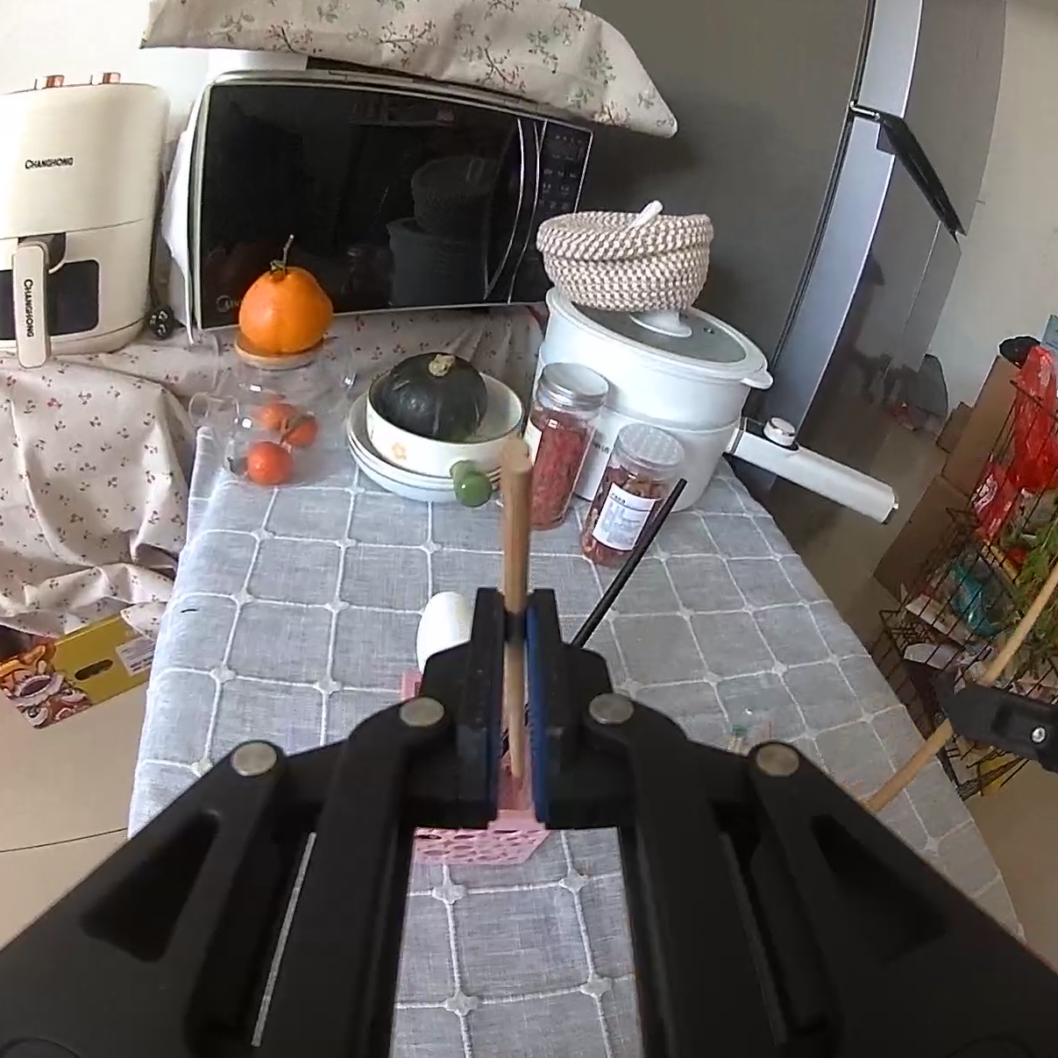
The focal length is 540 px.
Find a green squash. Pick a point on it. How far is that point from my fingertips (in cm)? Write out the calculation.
Where the fingertips would meet: pixel (512, 610), depth ≈ 13.1 cm
Green squash: pixel (428, 394), depth ≈ 47.1 cm
Ahead = object depth − fingertip depth = 47.1 − 13.1 = 34.0 cm
Right of the fingertips ≈ -7.5 cm
Down from the fingertips ≈ -10.1 cm
Straight-line distance = √(ahead² + right² + down²) = √(34.0² + (-7.5)² + (-10.1)²) = 36.3 cm
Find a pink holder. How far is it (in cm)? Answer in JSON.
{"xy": [515, 834], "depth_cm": 21.2}
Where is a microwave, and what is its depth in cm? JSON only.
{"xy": [413, 193], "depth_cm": 49.9}
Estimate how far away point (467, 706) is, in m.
0.082
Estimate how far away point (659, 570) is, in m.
0.480
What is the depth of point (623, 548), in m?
0.458
